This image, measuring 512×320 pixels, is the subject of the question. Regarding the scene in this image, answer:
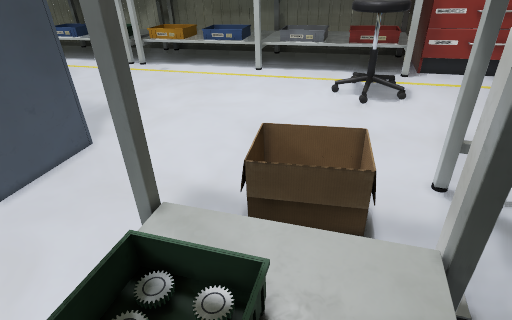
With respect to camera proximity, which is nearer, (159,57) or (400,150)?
(400,150)

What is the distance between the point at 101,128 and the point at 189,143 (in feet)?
1.881

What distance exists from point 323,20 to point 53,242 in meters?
2.911

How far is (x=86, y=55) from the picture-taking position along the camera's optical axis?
3517 mm

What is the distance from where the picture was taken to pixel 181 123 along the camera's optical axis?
5.936 feet

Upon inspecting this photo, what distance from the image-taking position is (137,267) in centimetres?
62.3

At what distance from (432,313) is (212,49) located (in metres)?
3.438

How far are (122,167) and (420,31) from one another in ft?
8.147

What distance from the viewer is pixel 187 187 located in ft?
4.137

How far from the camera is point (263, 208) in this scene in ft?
3.366

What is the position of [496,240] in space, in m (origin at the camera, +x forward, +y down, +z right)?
(0.965, 0.242, 0.723)

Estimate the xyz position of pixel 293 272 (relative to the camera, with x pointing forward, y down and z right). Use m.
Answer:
(0.614, 0.215, 0.072)

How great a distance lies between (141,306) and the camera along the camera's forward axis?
0.536 metres

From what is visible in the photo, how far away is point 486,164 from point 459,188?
205 mm

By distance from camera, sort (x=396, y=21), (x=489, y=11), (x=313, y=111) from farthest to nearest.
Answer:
(x=396, y=21) → (x=313, y=111) → (x=489, y=11)

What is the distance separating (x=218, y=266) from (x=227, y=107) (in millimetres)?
1534

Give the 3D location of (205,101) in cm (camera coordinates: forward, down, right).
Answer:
(211.1, -38.5, -33.2)

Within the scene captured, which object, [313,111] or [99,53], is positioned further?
[313,111]

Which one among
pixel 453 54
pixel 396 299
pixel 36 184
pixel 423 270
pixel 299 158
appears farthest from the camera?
pixel 453 54

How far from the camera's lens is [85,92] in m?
2.366

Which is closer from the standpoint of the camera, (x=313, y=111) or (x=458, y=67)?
(x=313, y=111)

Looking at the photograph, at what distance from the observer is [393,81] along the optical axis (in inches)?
87.13

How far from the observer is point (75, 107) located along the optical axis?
149.5 centimetres
